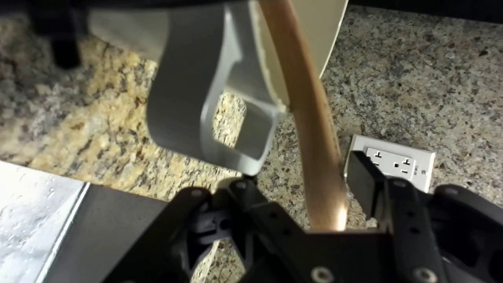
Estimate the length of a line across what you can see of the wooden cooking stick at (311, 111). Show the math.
Actual span ≈ 1.7 cm
Edges: (293, 116), (329, 108)
Span in the image = sqrt((329 - 293)^2 + (116 - 108)^2) = 37 px
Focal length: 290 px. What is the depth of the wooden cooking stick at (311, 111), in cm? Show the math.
Distance from the camera = focal length * actual span / span in the image = 290 * 1.7 / 37 = 13.3 cm
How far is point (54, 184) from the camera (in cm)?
32.4
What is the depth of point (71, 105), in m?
0.152
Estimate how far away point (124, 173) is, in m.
0.203
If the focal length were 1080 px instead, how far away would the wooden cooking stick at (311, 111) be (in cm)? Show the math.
Distance from the camera = focal length * actual span / span in the image = 1080 * 1.7 / 37 = 49.6 cm
